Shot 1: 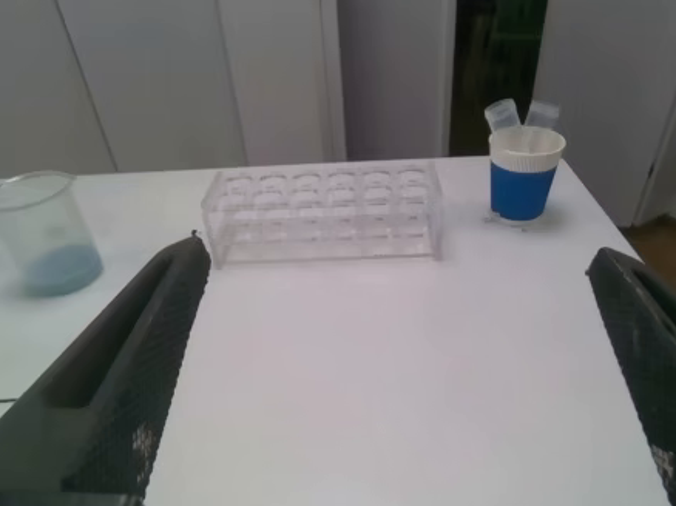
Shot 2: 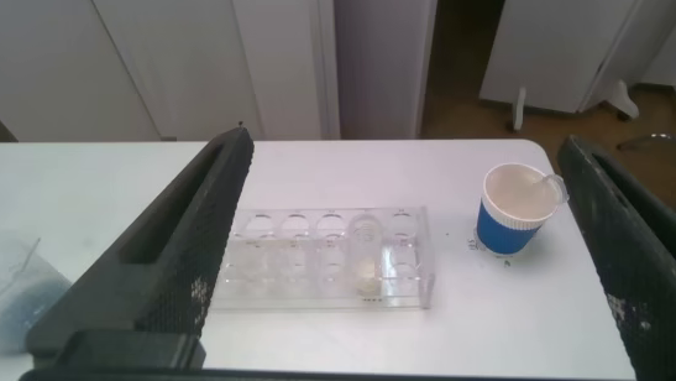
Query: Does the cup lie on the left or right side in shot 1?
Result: left
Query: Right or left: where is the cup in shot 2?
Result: right
